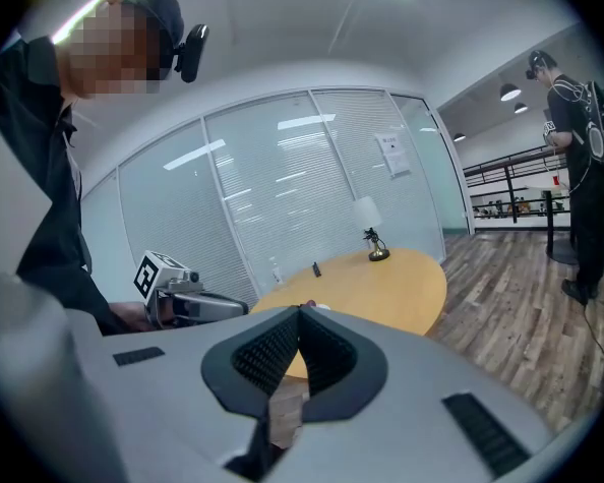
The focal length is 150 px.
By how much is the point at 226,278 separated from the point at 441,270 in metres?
1.42

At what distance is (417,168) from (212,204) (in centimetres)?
222.0

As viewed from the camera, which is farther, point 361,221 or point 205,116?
point 205,116

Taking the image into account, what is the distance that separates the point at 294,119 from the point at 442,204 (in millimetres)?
2150

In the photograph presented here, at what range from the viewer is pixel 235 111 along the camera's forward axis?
3.651 ft

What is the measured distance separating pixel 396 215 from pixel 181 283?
1.71 metres

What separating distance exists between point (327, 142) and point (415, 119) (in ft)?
5.15

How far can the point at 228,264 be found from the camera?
1.22 meters

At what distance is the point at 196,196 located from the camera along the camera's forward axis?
113.6cm

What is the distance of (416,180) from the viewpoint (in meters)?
1.45

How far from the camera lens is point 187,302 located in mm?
176

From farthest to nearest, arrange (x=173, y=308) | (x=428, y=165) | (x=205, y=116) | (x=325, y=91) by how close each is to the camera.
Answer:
(x=428, y=165)
(x=325, y=91)
(x=205, y=116)
(x=173, y=308)

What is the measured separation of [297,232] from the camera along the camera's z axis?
4.193ft

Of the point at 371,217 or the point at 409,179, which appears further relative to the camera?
the point at 409,179

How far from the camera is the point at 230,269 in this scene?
1.22 m

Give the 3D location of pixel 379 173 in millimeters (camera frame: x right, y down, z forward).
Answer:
(787, -680, 1364)

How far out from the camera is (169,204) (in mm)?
1095

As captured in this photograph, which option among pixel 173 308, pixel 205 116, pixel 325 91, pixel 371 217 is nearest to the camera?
pixel 173 308

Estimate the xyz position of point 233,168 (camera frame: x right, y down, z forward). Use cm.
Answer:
(-58.6, -61.8, 115.9)

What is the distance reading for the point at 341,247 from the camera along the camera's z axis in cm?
134.7

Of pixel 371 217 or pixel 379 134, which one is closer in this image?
pixel 371 217

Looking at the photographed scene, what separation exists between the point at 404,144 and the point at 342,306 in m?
1.90

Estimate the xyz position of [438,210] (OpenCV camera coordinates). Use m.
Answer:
(1.754, -0.368, 1.559)
